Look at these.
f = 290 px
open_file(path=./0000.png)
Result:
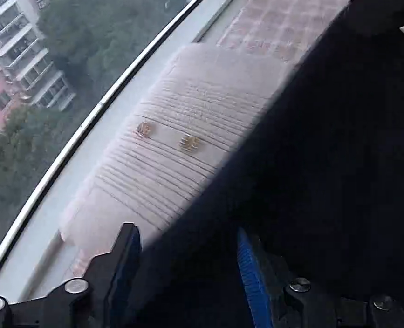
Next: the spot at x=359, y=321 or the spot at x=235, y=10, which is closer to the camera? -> The spot at x=359, y=321, I think.
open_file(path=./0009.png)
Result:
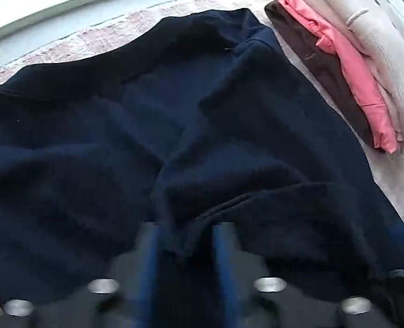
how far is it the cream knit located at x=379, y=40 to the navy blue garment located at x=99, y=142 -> approx 289 millimetres
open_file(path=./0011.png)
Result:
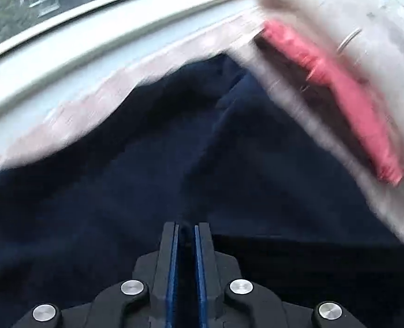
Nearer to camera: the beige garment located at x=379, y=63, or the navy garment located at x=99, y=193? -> I'd say the navy garment.
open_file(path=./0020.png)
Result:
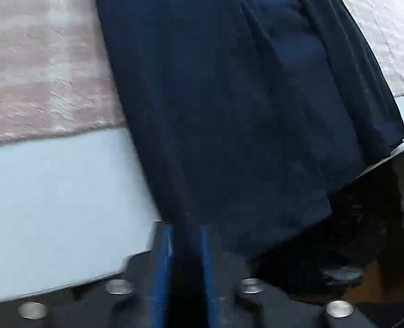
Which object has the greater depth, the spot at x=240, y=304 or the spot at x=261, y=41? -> That would be the spot at x=261, y=41.
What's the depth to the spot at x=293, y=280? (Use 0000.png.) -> About 80 millimetres from the camera.
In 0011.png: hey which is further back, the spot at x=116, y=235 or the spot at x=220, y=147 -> My answer is the spot at x=220, y=147.
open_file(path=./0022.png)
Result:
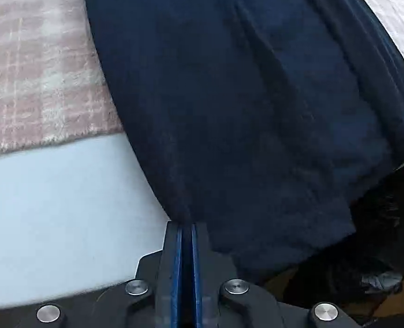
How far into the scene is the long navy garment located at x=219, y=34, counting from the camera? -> It's roughly 161 millimetres from the lens.
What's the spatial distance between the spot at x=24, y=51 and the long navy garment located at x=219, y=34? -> They're about 118 millimetres apart.
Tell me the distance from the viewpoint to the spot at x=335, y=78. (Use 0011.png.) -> 247 millimetres from the camera.
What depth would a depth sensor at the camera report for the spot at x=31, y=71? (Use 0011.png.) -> I'd estimate 197 millimetres.
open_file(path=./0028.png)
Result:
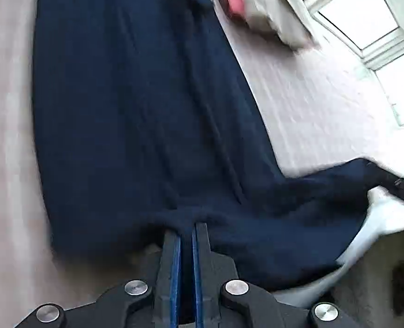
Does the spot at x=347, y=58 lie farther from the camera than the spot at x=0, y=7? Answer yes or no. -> yes
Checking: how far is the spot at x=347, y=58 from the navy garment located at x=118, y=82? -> Somewhere around 1153 millimetres.
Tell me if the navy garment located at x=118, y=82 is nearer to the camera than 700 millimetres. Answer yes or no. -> yes
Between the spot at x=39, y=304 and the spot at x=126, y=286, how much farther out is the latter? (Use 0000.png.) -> It's 21 millimetres deeper.
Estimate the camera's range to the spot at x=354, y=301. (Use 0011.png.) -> Roughly 175 millimetres.
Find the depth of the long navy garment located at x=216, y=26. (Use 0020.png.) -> Around 183 millimetres.
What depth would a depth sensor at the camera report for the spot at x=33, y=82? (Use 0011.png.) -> The spot at x=33, y=82 sits about 191 millimetres away.
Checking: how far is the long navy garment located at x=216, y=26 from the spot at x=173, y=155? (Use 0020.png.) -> approx 99 millimetres
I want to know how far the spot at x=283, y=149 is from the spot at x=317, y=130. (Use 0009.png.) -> That's roughly 46 millimetres.
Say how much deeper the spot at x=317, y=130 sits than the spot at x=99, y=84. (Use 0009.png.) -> Just about 53 millimetres.
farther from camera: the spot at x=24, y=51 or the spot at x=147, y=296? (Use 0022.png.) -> That's the spot at x=24, y=51.
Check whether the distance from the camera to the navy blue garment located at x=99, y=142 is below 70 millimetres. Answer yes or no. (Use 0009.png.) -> no
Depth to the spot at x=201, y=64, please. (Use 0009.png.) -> It's 215 millimetres away.
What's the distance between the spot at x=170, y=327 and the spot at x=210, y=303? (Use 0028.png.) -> ~16 millimetres
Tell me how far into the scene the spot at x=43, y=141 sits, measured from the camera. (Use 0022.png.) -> It's about 123 millimetres away.
